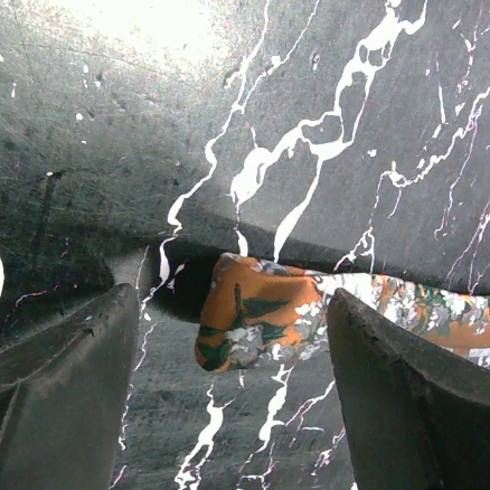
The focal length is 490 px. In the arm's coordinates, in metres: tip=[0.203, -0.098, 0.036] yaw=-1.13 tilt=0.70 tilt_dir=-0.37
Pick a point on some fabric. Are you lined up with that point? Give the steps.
Fabric: pixel (269, 297)
Going straight down, the gripper lands at: (217, 285)
Error right in the picture ≈ 0.014 m
Error up in the picture ≈ -0.005 m
Picture right, in the arm's axes = (cos(yaw), sin(yaw)) = (cos(-1.13), sin(-1.13)) = (0.427, -0.904)
Picture up, in the arm's axes = (-sin(yaw), cos(yaw)) = (0.904, 0.427)
Move = error right × picture right + error up × picture up = 0.014 × (0.427, -0.904) + (-0.005) × (0.904, 0.427) = (0.001, -0.015) m
New position = tip + move = (0.203, -0.098) + (0.001, -0.015) = (0.204, -0.113) m
Length of the move = √(0.001² + (-0.015)²) = 0.015 m
Lined up (within 0.02 m)? 0.015 < 0.02, so yes
